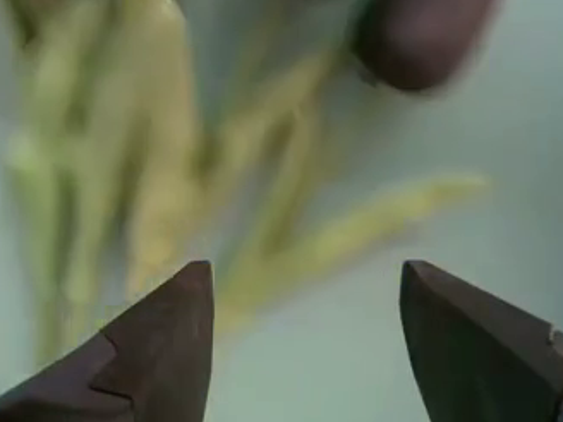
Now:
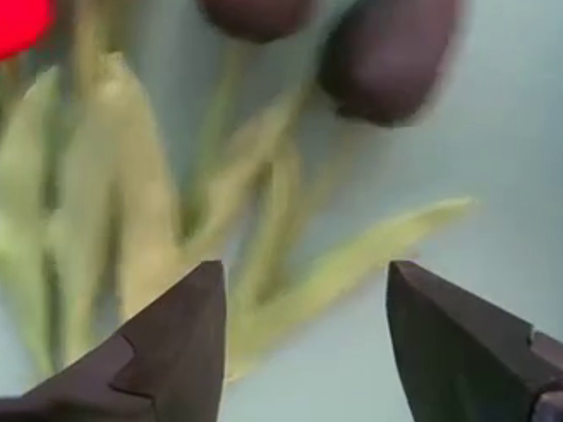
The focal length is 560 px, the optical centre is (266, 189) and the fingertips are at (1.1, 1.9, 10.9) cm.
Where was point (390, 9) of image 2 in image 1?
out of view
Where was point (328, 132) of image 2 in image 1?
[353, 95]
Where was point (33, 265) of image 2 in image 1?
[51, 185]
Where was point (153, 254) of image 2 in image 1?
[169, 191]
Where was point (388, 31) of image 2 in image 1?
[425, 4]
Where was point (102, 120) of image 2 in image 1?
[139, 53]
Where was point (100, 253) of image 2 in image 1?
[118, 178]
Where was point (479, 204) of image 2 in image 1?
[487, 186]
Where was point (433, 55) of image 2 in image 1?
[464, 32]
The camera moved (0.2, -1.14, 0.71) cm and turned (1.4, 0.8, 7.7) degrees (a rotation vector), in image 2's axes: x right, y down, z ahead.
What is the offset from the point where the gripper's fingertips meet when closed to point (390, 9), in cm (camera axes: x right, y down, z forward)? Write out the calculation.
Same point in image 1: out of view, so can't triangulate
Depth ≈ 14.1 cm
Right of the camera = (x − centre x) × depth ÷ focal length = (390 − 266) × 14.1 ÷ 560 = 3.1 cm
Down from the camera = (y − centre y) × depth ÷ focal length = (9 − 189) × 14.1 ÷ 560 = -4.5 cm
Offset = (right, down, depth) − fingertips = (3.1, -4.5, 14.1) − (1.1, 1.9, 10.9) = (2.0, -6.4, 3.2) cm
Is that point where the fingertips would close? no
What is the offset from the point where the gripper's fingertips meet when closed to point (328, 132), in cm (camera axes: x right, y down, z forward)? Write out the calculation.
Same point in image 1: (353, 95)
Lens distortion: small
Without the rotation = (353, 95) rotated by (-1.4, -0.8, -7.7) degrees = (332, 99)
Parallax in y = 99 − 132 = -33 px
Pixels from centre = 99 − 189 = -90 px
Depth = (focal length × move down − pixels from centre × move ahead) ÷ parallax = (560 × (-1.14) − (-90) × 0.71) ÷ (-33) = (-638.4 − (-63.9)) ÷ (-33) = -574.5 ÷ (-33) = 17.4 cm
Right of the camera = (x − centre x) × depth ÷ focal length = (328 − 266) × 17.4 ÷ 560 = 1.9 cm
Down from the camera = (y − centre y) × depth ÷ focal length = (132 − 189) × 17.4 ÷ 560 = -1.8 cm
Offset = (right, down, depth) − fingertips = (1.9, -1.8, 17.4) − (1.1, 1.9, 10.9) = (0.8, -3.7, 6.5) cm
Is that point where the fingertips would close? no
